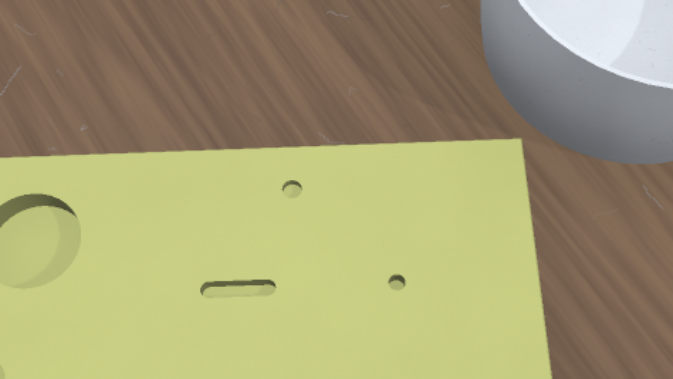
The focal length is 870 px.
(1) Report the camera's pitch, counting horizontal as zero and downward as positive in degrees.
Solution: 64 degrees
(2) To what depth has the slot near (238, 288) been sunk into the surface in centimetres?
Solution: 0.5 cm
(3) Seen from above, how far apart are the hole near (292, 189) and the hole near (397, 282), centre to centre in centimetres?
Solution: 4.6 cm
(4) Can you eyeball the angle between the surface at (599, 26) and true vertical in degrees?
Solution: 90 degrees
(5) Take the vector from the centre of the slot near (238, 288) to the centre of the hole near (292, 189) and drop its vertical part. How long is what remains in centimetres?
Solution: 3.8 cm
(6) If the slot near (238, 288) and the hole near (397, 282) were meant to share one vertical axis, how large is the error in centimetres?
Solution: 5.0 cm
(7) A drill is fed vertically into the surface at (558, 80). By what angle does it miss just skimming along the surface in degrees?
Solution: 3 degrees
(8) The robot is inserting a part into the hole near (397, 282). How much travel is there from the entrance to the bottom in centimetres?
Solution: 0.5 cm
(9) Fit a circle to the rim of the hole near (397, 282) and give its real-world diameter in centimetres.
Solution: 0.5 cm
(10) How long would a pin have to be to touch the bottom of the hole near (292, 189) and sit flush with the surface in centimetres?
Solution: 0.3 cm
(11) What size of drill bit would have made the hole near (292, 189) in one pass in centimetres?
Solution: 0.6 cm
